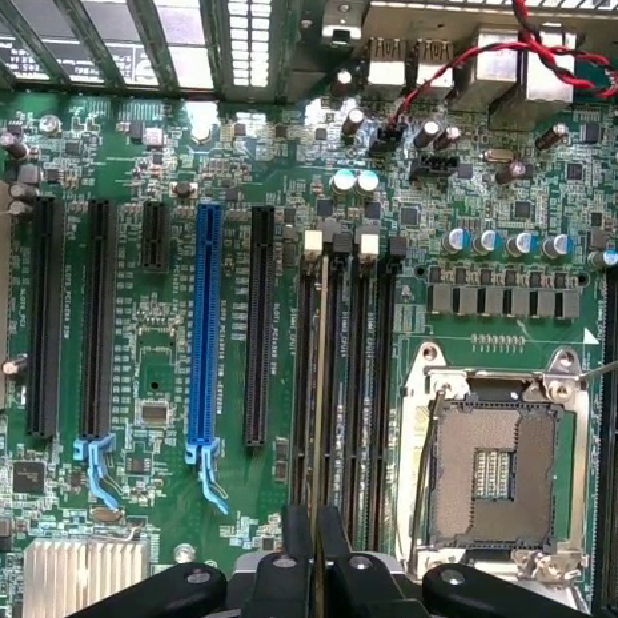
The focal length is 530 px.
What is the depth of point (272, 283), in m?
0.204
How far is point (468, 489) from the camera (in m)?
0.208
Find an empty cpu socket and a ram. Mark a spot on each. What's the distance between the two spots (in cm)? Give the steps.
Empty cpu socket: at (496, 468), depth: about 20.9 cm
Ram: at (320, 400), depth: about 20.1 cm
Difference across the image: about 7.7 cm
Depth difference = 20.9 - 20.1 = 0.8 cm
Straight-line distance = sqrt(difference across the image^2 + depth difference^2) = sqrt(7.7^2 + 0.8^2) = 7.7 cm
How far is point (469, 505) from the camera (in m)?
0.208
